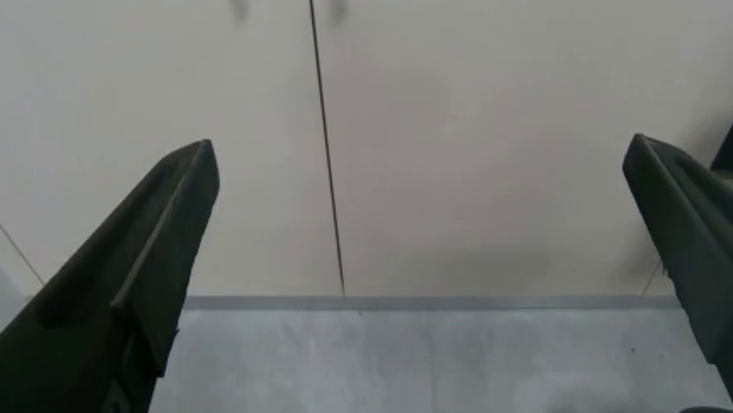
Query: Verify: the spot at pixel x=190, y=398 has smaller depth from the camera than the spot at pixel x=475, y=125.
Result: no
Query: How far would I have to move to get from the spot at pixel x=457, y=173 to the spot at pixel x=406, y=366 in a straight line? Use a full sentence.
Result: The segment joining the spot at pixel x=457, y=173 and the spot at pixel x=406, y=366 has a length of 32.2 cm.
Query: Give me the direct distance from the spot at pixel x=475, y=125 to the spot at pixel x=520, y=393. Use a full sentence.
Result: Going straight from the spot at pixel x=475, y=125 to the spot at pixel x=520, y=393 covers 40.1 cm.
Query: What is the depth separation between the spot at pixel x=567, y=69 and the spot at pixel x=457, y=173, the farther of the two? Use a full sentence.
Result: The camera's distance to the spot at pixel x=457, y=173 is greater than its distance to the spot at pixel x=567, y=69 by 9.2 cm.
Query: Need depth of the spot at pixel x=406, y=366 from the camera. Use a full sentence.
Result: From the lens, the spot at pixel x=406, y=366 is about 75.5 cm away.
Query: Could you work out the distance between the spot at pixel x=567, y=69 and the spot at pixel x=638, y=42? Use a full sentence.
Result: Going straight from the spot at pixel x=567, y=69 to the spot at pixel x=638, y=42 covers 6.0 cm.
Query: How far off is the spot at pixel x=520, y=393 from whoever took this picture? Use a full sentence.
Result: The depth at the spot at pixel x=520, y=393 is 72.6 cm.
